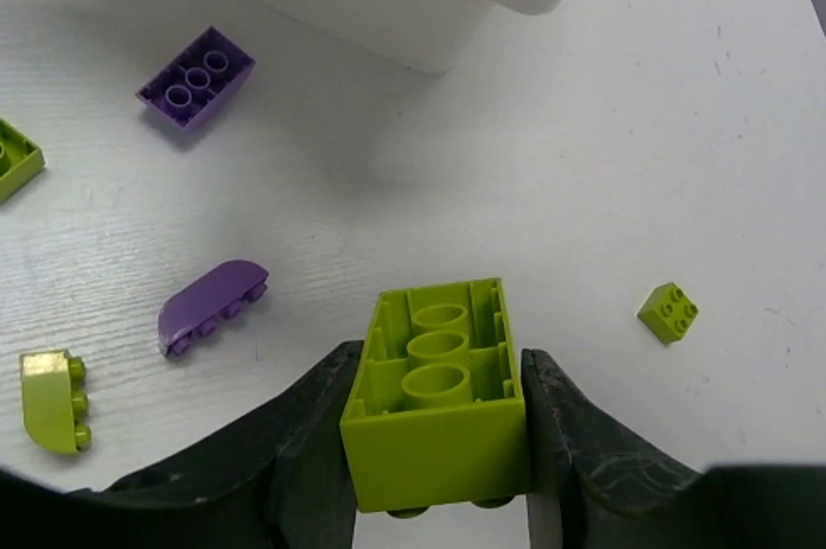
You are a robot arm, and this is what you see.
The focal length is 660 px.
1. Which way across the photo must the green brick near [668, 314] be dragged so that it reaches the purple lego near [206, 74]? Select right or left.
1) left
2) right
1) left
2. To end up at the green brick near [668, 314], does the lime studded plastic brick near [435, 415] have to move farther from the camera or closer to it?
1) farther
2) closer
1) farther
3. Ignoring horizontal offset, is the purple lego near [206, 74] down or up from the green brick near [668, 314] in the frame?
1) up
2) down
1) up
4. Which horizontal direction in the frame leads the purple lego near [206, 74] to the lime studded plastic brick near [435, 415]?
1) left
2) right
2) right
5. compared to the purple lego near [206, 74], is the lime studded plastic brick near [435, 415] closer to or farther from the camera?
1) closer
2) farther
1) closer
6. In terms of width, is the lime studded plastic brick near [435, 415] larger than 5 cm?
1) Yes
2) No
2) No
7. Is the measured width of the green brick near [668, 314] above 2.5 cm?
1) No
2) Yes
2) Yes
